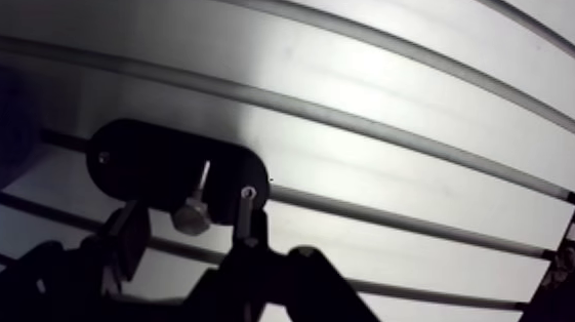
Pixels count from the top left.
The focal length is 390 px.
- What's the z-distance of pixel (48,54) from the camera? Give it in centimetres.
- 19.2 centimetres.
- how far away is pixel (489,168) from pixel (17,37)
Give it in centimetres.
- 30.7 centimetres.
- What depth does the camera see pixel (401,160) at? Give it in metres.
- 0.224 metres.
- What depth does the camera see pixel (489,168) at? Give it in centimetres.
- 23.9 centimetres.
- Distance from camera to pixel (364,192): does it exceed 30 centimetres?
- No.
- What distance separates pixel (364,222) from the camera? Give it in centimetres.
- 23.4 centimetres.
